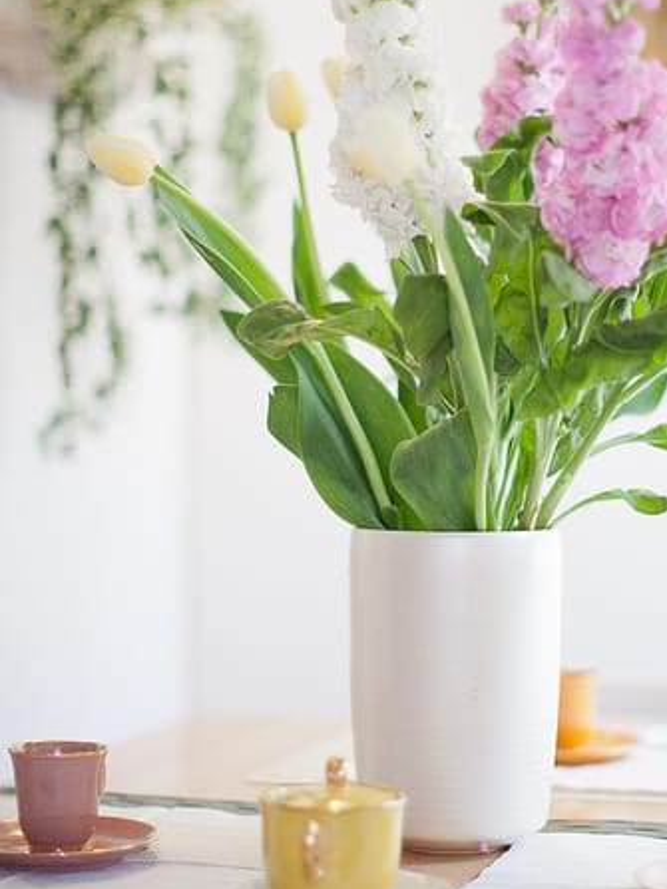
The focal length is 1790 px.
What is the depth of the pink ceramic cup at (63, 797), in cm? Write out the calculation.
Edges: (57, 740), (57, 853)
Actual span ≈ 6.6 cm
Apparent span = 853 − 740 = 113 px
Depth = focal length × actual span ÷ apparent span = 1790 × 6.6 ÷ 113 = 104.5 cm
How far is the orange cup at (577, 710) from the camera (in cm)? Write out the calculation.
Edges: (578, 669), (576, 748)
Actual span ≈ 6.6 cm
Apparent span = √((578 − 576)² + (748 − 669)²) = 79 px
Depth = focal length × actual span ÷ apparent span = 1790 × 6.6 ÷ 79 = 149.5 cm
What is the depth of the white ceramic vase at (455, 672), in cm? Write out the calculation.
Edges: (455, 534), (455, 850)
Actual span ≈ 19.1 cm
Apparent span = 850 − 534 = 316 px
Depth = focal length × actual span ÷ apparent span = 1790 × 19.1 ÷ 316 = 108.2 cm
